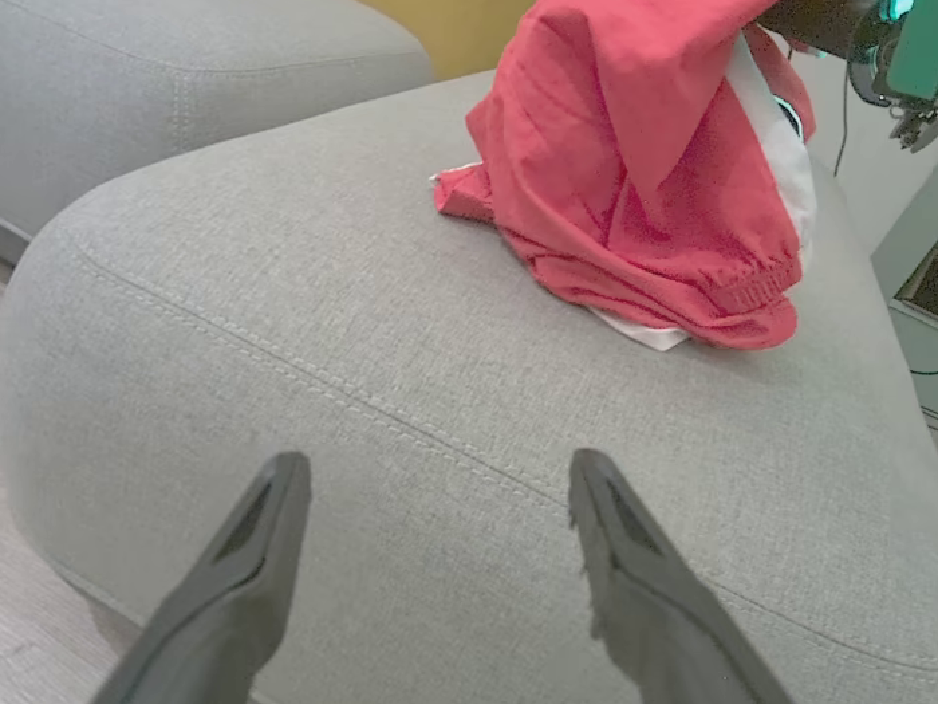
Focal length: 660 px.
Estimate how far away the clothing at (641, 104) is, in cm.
34.0
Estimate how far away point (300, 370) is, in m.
0.307
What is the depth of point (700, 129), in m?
0.334
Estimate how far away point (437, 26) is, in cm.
98.4
